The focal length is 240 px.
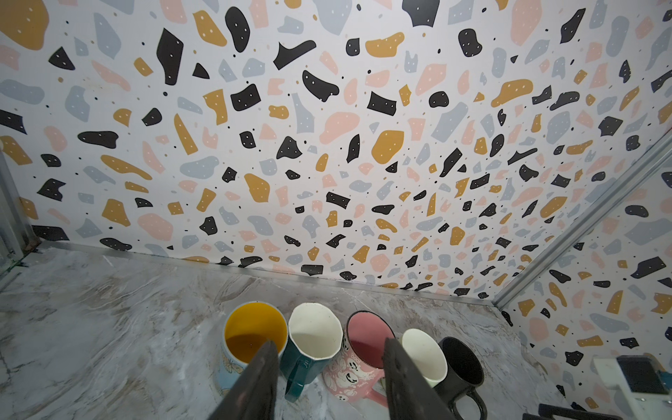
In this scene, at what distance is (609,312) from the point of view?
584 mm

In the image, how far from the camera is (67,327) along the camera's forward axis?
336mm

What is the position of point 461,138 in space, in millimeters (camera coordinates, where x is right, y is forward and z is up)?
(254, 461, 151)

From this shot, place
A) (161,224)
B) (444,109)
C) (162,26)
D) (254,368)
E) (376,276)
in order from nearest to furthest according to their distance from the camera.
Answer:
(254,368), (162,26), (444,109), (161,224), (376,276)

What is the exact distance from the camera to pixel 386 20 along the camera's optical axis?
335mm

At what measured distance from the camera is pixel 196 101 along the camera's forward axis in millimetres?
348

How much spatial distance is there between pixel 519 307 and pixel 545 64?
2.183 feet

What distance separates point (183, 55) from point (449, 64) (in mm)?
397

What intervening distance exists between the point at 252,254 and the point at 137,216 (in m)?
0.219

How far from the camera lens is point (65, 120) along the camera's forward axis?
1.093 feet

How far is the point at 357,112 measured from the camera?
39.9 cm

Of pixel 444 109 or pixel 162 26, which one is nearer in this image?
pixel 162 26

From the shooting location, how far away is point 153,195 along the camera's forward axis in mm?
416

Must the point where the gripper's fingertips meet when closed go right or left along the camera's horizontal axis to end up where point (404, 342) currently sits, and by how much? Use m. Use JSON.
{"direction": "right", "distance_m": 0.125}

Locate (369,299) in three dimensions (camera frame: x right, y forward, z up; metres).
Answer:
(0.093, 0.587, -0.183)

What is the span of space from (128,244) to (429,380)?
58.8 cm

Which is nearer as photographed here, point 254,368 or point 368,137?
point 254,368

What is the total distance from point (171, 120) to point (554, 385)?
3.495ft

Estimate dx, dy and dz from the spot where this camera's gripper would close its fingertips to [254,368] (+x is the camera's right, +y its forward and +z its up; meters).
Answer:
(-0.025, -0.017, 0.006)

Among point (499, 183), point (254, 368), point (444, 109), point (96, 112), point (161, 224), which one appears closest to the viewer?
point (254, 368)

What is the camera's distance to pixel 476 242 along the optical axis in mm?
639

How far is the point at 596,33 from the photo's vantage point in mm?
397

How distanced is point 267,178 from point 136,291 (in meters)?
0.288

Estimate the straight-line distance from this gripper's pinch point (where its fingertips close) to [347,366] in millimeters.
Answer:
295

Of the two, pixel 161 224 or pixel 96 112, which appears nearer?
pixel 96 112

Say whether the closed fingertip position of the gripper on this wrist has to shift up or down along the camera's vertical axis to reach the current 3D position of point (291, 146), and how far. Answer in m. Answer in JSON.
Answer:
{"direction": "up", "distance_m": 0.172}

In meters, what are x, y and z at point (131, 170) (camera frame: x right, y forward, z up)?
(-0.329, 0.387, 0.077)
